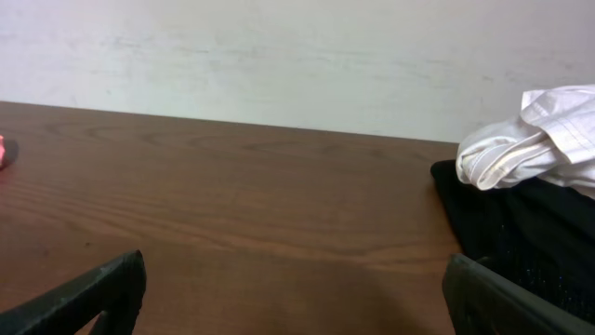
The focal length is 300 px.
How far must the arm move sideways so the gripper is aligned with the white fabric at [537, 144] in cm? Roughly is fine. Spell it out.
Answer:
Right: twenty-two centimetres
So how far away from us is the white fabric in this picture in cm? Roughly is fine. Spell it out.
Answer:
Twenty-seven centimetres
